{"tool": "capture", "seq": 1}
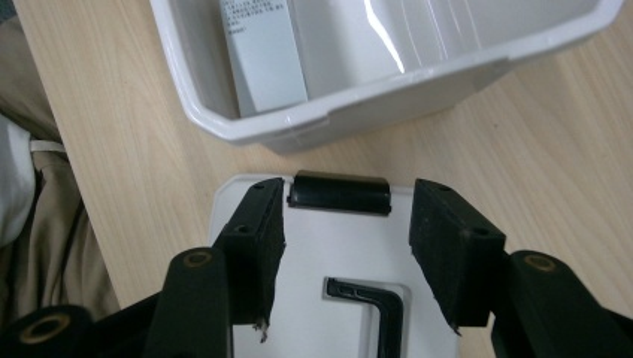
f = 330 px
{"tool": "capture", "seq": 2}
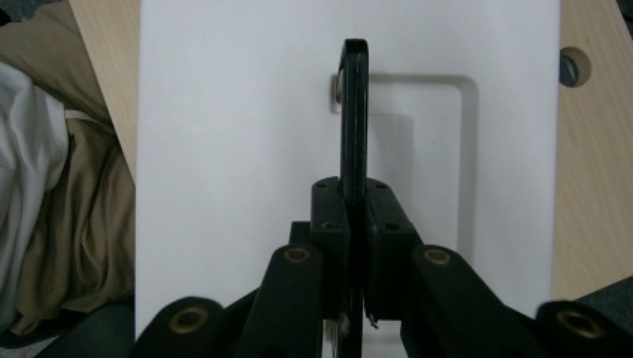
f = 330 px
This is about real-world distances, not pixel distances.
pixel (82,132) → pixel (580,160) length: 61.2cm
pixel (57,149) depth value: 39.9cm
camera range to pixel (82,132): 41.4cm
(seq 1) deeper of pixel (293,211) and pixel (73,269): pixel (73,269)
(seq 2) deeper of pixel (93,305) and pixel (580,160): pixel (93,305)
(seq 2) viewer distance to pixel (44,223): 39.9cm
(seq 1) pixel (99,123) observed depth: 25.9cm
